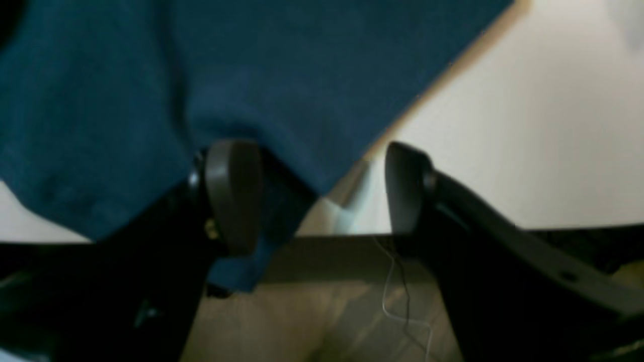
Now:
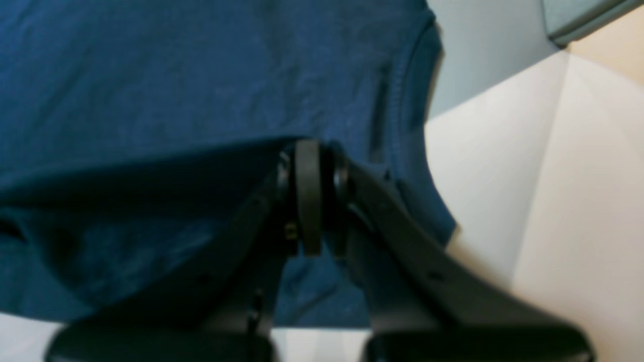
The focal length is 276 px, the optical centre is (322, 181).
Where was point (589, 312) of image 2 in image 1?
out of view
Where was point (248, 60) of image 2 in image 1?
out of view
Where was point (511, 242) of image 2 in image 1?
out of view
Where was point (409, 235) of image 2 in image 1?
on the gripper
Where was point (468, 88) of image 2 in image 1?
out of view
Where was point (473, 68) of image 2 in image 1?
out of view
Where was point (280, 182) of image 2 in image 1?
on the gripper
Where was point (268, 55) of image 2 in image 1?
out of view
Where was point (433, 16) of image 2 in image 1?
out of view
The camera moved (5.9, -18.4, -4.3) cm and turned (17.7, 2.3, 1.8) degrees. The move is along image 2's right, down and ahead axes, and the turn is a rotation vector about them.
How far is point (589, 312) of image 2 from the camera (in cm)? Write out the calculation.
Same point in image 1: out of view, so can't triangulate
Depth by eye ≈ 21.3 cm
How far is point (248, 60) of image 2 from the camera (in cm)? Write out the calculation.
Same point in image 1: out of view, so can't triangulate
Depth by eye ≈ 17.2 cm
